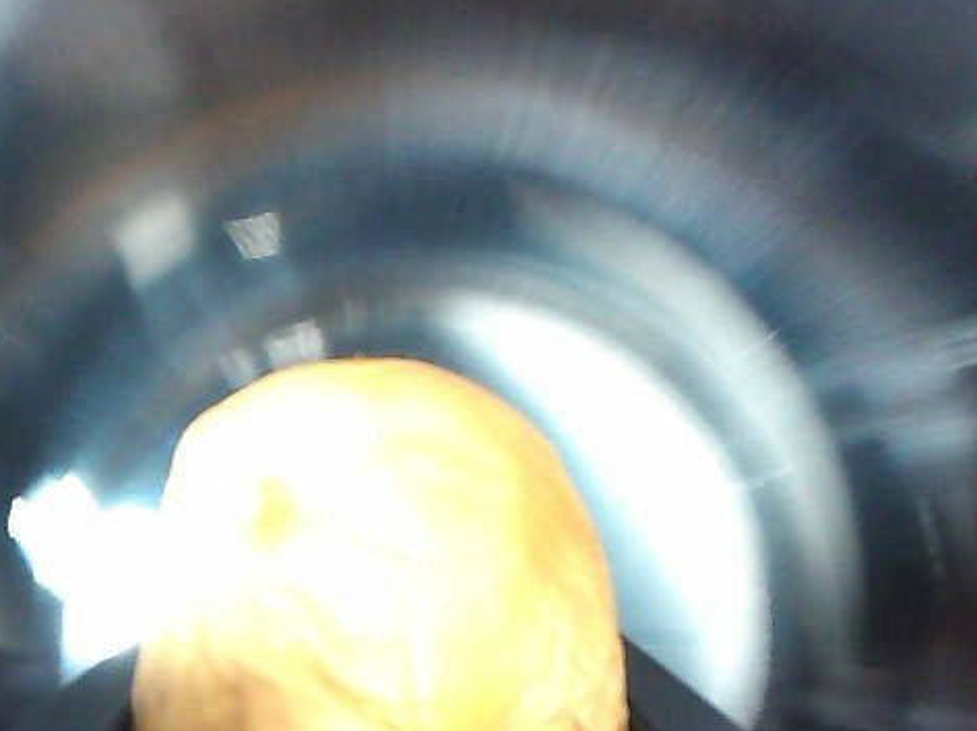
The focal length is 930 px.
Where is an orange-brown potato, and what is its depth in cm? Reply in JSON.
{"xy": [383, 620], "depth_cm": 8.4}
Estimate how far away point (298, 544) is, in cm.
8.8
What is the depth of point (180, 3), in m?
0.132
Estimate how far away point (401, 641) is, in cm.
8.3
